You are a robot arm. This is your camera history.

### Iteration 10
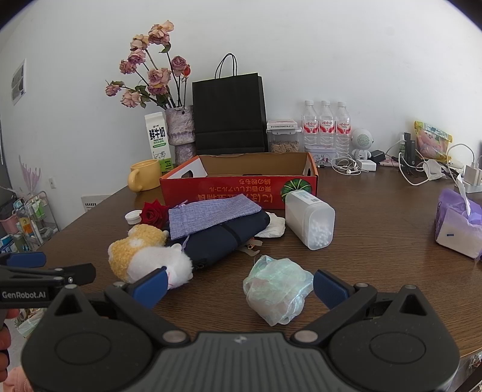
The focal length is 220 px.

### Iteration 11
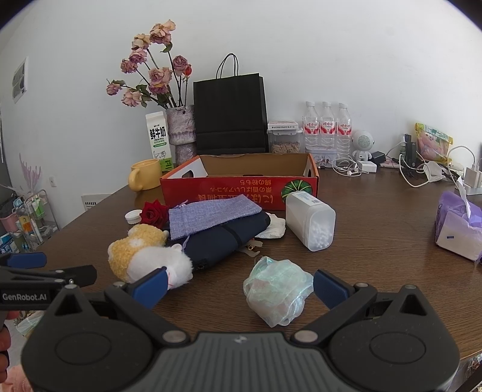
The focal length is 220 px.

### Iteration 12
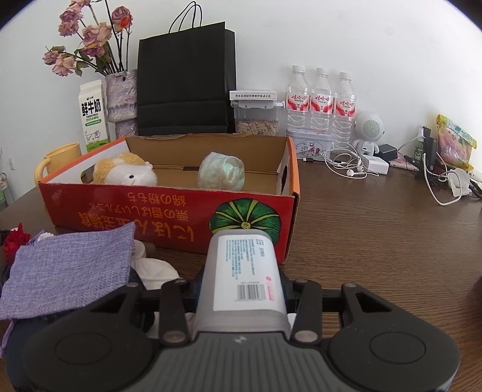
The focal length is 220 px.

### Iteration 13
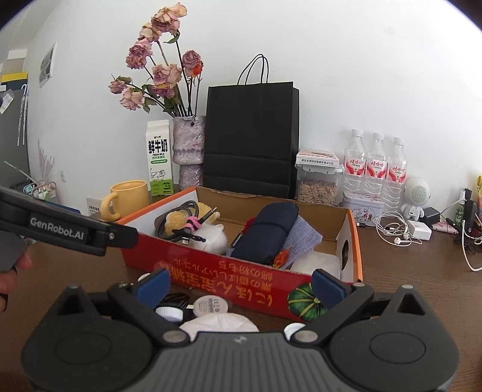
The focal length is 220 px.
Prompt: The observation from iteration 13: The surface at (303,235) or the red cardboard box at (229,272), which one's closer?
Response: the red cardboard box at (229,272)

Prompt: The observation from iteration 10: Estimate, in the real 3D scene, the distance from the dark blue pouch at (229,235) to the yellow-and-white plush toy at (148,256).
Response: 11.4 cm

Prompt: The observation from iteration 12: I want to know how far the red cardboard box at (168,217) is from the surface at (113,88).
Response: 53.1 cm

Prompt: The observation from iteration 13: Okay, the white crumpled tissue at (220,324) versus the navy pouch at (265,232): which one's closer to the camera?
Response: the white crumpled tissue

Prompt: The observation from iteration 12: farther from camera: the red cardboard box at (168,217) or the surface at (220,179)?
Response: the surface at (220,179)

